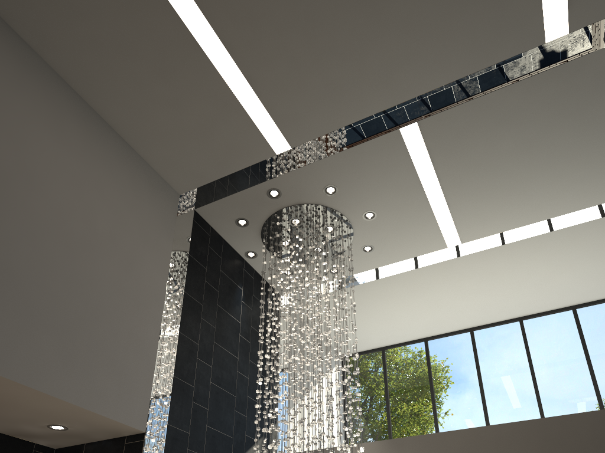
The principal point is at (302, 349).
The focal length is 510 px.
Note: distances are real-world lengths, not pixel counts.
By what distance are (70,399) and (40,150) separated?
7.52 ft

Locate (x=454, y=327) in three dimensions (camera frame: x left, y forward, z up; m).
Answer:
(-2.86, 9.57, 0.40)

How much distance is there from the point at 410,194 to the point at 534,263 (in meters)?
2.61

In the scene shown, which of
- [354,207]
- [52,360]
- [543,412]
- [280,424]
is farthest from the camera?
[543,412]

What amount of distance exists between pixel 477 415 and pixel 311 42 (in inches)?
255

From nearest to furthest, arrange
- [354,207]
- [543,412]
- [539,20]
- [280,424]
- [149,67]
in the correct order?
[539,20]
[149,67]
[354,207]
[280,424]
[543,412]

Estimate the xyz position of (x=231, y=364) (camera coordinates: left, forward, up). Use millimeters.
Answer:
(942, 6743, -214)

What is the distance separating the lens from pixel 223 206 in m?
6.68

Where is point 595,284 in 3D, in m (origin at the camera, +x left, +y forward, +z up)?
(-4.77, 8.28, 1.05)

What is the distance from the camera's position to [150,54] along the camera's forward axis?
191 inches

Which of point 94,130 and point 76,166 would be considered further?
point 94,130

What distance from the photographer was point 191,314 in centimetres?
618

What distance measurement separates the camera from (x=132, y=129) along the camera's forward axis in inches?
220

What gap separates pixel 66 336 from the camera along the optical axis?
445 cm

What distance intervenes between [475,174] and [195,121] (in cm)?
334

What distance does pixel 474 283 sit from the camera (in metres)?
8.26

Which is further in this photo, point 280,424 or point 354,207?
point 280,424

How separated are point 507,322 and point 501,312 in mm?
313

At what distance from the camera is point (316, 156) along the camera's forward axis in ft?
19.5

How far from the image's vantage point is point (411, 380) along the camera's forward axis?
9723mm

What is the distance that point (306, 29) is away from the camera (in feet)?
15.2

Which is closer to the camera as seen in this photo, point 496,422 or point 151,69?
point 151,69

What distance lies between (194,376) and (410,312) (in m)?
4.56
